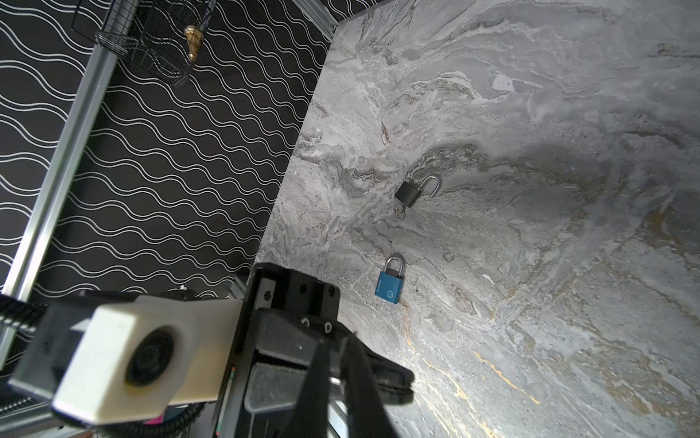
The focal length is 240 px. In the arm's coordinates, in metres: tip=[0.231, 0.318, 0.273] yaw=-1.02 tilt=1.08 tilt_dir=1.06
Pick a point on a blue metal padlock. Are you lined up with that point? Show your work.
Blue metal padlock: at (390, 283)
Spot straight below the gripper: (493, 335)
Error right in the image ~ -0.116 m
Error up in the image ~ 0.064 m
Image right, in the arm's axes = (cos(yaw), sin(yaw)) = (cos(-1.02), sin(-1.02)) = (0.523, -0.852)
Image up, in the arm's axes = (-sin(yaw), cos(yaw)) = (0.852, 0.523)
Move = error right * image right + error up * image up = -0.116 * (0.523, -0.852) + 0.064 * (0.852, 0.523) = (-0.006, 0.132) m
New position = tip + move = (0.231, 0.318) + (-0.006, 0.132) = (0.225, 0.450) m
Length of the move = sqrt((-0.006)**2 + 0.132**2) = 0.132 m
Lined up (within 0.02 m)? 0.132 >= 0.02, so no
